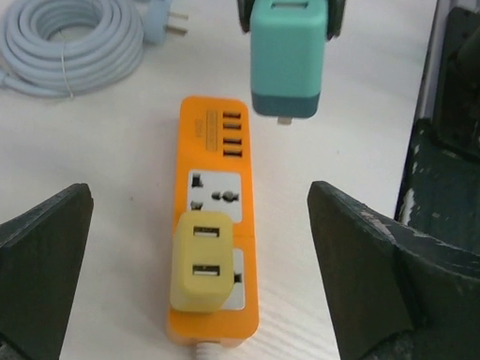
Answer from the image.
Question: Rebuilding this photo as paper cutout layers, should the yellow plug seen at (202,272) be placed behind the orange power strip?
Answer: no

Question: For an observer opposite the camera and looking at it, does the teal plug seen at (291,3) appear to the left of the orange power strip?
Answer: yes

Question: Suppose the image is mirrored top-to-bottom; is the teal plug seen at (291,3) then positioned higher in it than the yellow plug seen at (202,272)?
Answer: no

Question: For someone facing the camera, would it be right to tell them the teal plug seen at (291,3) is on their left compared to the orange power strip?
Answer: yes

